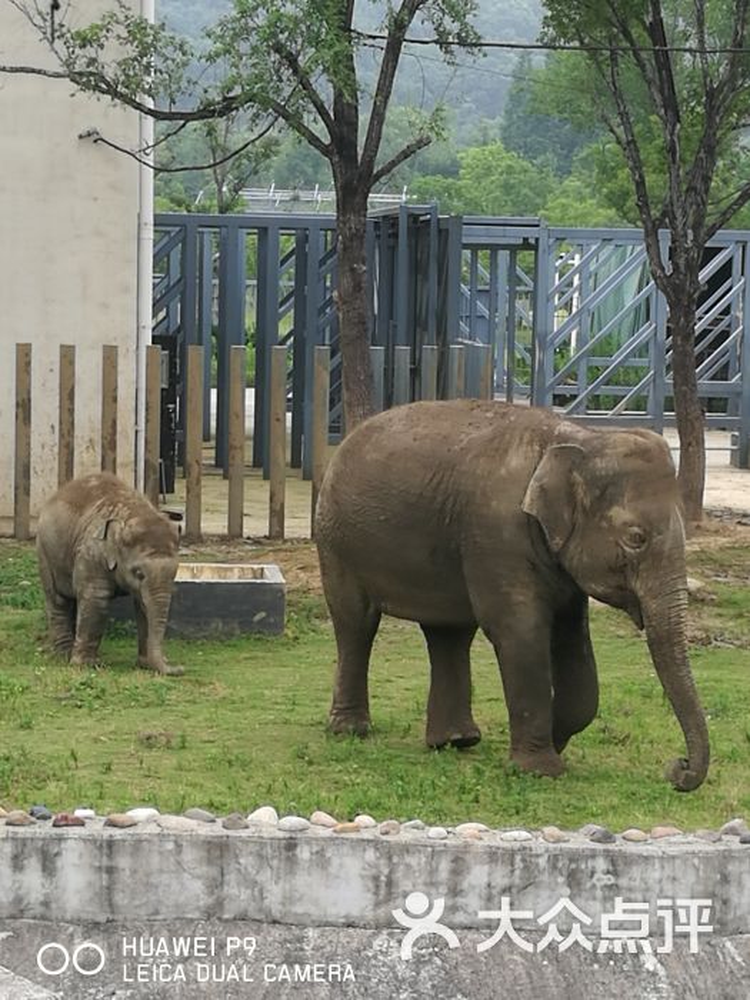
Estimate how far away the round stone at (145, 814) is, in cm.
1297.8
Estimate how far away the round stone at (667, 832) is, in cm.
1330.1
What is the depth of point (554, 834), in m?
12.91
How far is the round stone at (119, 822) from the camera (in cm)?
1280.0
